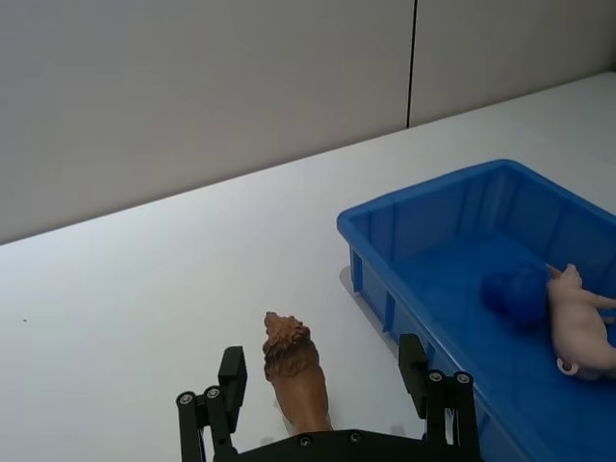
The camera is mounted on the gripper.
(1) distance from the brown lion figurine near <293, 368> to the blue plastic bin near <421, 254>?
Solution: Approximately 7.3 inches
